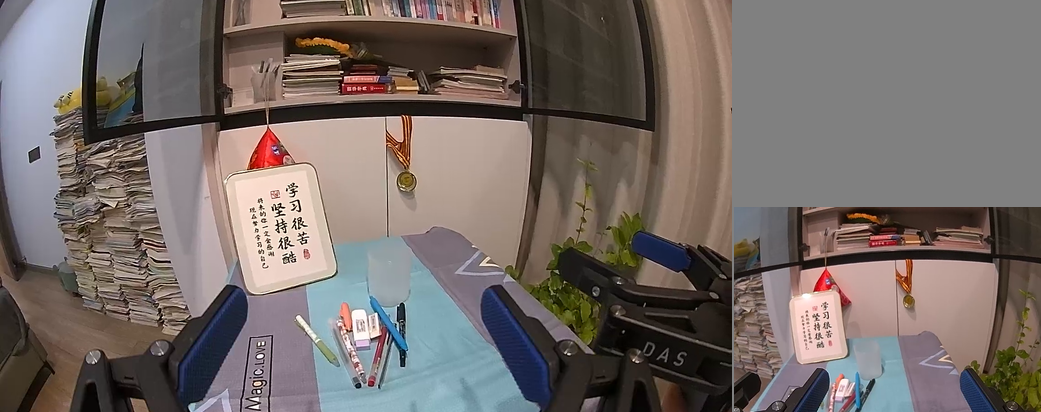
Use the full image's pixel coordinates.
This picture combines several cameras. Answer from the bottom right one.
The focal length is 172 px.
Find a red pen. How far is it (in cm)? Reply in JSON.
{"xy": [842, 410], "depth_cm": 34.5}
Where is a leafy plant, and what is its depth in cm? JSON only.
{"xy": [1033, 376], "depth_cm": 45.2}
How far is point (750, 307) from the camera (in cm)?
91.3
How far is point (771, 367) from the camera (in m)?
1.072
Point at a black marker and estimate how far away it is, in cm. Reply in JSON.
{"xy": [864, 396], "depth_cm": 39.3}
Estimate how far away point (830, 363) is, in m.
0.538
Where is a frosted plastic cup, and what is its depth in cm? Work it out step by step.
Pixel: (868, 358)
Opposite edges: (856, 361), (881, 356)
Apparent size = √((881 - 856)² + (361 - 356)²) = 25 px
Actual size ≈ 6.9 cm
Depth = focal length × actual size / apparent size = 172 × 6.9 / 25 = 47.5 cm
